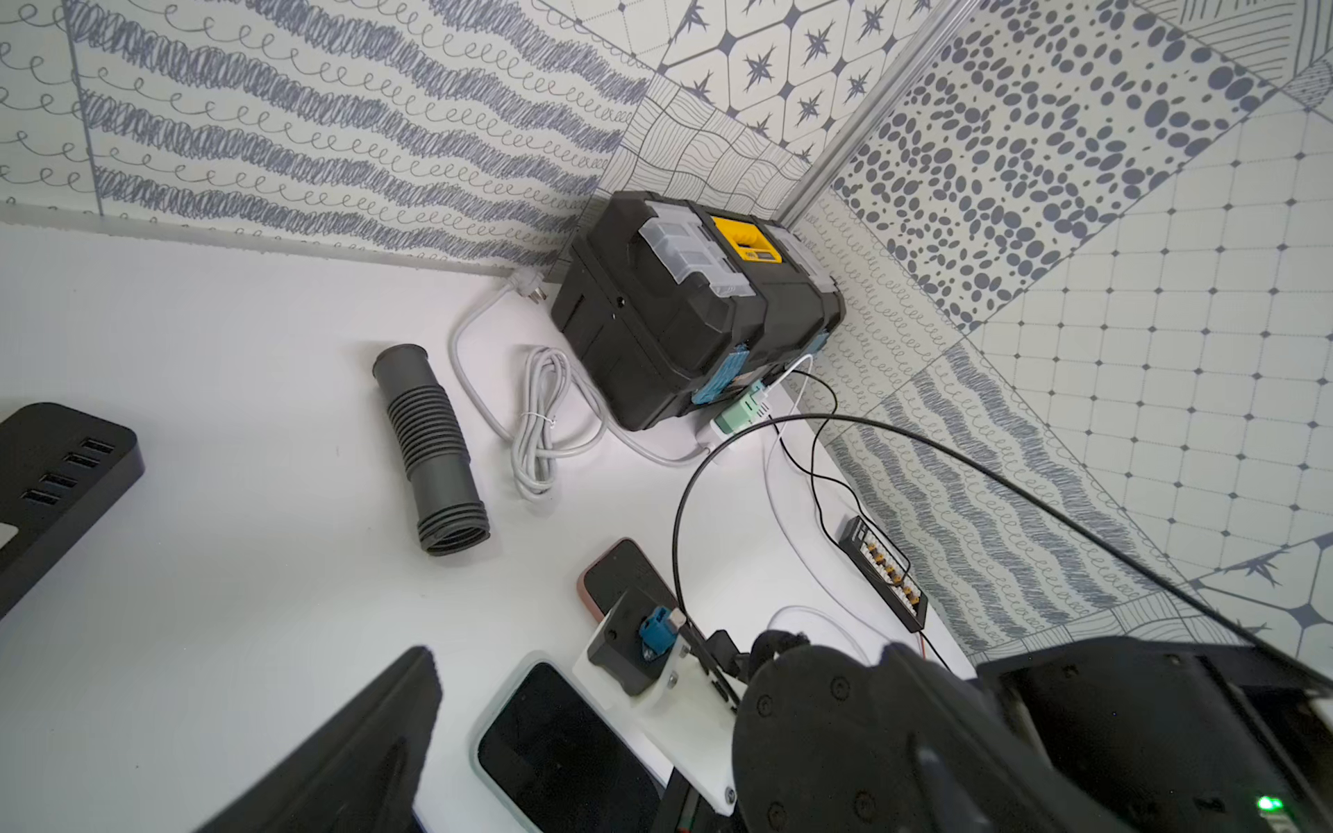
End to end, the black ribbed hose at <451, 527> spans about 0.166 metres.
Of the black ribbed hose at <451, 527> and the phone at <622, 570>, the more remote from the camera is the phone.
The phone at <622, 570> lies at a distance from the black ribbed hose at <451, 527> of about 0.156 metres.
